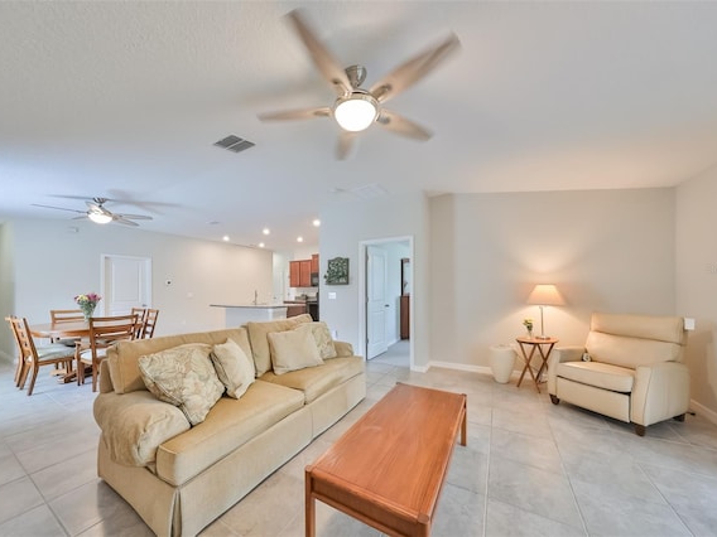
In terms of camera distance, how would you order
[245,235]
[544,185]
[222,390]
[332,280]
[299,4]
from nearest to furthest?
[299,4] → [222,390] → [544,185] → [332,280] → [245,235]

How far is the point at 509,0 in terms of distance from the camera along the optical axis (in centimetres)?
141

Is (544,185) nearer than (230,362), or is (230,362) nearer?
(230,362)

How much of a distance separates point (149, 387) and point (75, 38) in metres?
1.97

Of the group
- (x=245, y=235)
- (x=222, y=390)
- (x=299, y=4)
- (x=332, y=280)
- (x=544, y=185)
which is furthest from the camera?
(x=245, y=235)

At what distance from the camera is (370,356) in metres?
5.14

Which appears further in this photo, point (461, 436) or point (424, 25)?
point (461, 436)

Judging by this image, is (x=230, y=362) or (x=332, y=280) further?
(x=332, y=280)

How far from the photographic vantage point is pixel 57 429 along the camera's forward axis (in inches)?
105

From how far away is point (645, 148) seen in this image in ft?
9.22

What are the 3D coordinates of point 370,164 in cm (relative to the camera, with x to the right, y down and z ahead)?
(13, -120, 345)

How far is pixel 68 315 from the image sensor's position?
5.31 metres

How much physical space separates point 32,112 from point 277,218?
3.92 metres

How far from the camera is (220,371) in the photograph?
7.12 ft

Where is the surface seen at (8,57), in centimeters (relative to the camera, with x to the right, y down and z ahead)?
(-195, -117, 158)

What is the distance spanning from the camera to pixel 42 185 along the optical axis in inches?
142

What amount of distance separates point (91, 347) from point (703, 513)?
18.7 feet

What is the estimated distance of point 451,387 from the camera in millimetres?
3830

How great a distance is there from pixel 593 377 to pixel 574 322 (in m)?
1.29

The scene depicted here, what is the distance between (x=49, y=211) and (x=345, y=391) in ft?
19.1

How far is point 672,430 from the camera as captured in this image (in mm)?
2822

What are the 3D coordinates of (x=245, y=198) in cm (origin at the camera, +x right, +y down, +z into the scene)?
(-180, -111, 465)

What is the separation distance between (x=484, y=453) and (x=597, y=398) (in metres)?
1.40
